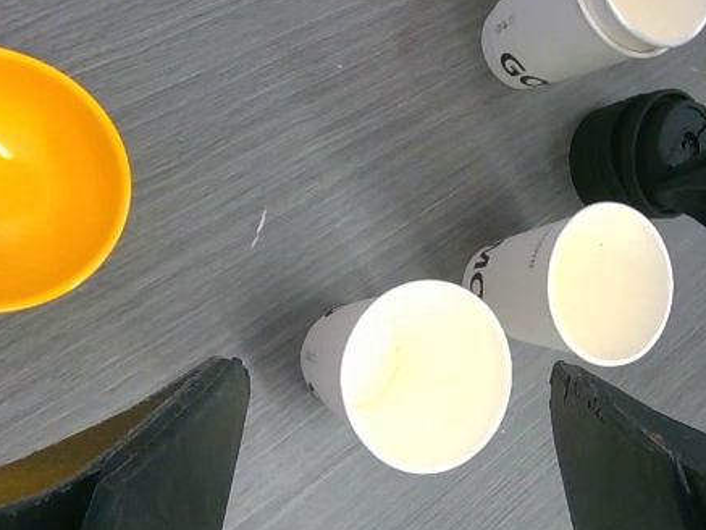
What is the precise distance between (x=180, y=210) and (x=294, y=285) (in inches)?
3.01

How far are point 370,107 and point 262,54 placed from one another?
72 millimetres

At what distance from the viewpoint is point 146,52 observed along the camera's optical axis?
1.176ft

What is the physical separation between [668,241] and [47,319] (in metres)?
0.442

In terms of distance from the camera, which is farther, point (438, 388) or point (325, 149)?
point (325, 149)

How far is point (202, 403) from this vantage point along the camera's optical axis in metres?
0.118

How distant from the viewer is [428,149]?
0.417 meters

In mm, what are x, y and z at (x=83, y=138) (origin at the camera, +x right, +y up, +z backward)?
(-123, 58, -305)

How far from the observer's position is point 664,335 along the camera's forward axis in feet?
1.597

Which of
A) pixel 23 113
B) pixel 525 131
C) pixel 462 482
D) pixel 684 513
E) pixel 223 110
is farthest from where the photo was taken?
pixel 525 131

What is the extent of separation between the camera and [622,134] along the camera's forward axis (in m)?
0.415

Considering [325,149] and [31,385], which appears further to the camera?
[325,149]

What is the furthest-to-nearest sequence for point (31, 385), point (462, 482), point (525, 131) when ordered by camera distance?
point (525, 131)
point (462, 482)
point (31, 385)

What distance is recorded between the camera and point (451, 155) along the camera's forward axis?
0.423m

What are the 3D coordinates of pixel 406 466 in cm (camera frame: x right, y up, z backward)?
(2.4, -9.0, -27.9)

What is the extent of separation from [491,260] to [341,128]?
123 mm

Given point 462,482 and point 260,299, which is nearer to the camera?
point 260,299

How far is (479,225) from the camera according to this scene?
0.428 meters

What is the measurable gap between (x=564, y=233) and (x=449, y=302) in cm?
7.3

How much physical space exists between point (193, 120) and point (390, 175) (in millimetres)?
122

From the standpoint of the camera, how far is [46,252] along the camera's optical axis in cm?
30.5

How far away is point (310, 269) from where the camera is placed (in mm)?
385

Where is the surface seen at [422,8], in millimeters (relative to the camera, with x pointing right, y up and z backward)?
(46, 168, -422)
